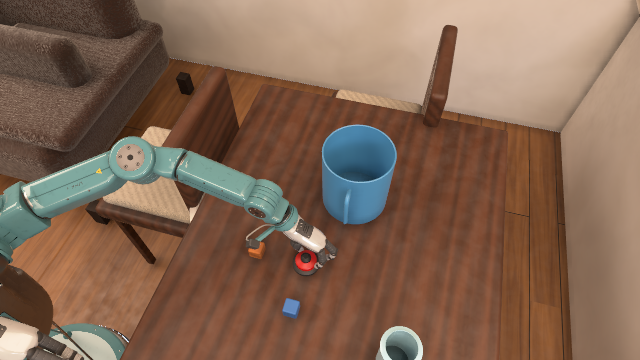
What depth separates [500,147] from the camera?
1300mm

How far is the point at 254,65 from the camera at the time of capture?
260.6 cm

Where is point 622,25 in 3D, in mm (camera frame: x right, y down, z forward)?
(1289, -658, 1832)

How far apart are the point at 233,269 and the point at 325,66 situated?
1654 mm

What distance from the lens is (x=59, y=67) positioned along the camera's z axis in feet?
5.68

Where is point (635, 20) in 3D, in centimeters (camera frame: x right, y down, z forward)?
(132.2, -66.8, 180.2)

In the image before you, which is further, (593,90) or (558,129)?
(558,129)

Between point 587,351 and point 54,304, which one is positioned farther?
point 54,304

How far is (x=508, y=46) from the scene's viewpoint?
205.3cm

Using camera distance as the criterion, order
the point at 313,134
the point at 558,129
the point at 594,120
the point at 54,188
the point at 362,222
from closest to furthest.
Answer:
the point at 54,188, the point at 362,222, the point at 313,134, the point at 594,120, the point at 558,129

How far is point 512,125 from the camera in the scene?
7.901 feet

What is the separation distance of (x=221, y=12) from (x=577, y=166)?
6.502 ft

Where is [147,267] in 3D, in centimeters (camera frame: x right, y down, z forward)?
(-77.4, 39.2, 192.8)

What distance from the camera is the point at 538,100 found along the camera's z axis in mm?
2249

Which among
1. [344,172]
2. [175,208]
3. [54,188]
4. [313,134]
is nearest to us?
[54,188]

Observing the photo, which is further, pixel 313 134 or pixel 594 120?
pixel 594 120

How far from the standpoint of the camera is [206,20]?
95.65 inches

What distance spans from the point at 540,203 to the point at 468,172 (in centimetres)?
109.3

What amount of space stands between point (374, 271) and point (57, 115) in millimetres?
1444

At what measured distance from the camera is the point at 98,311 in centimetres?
181.4

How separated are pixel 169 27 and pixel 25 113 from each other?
107.4 cm

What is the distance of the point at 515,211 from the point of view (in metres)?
2.09

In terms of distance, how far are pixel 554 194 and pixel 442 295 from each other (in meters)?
1.42
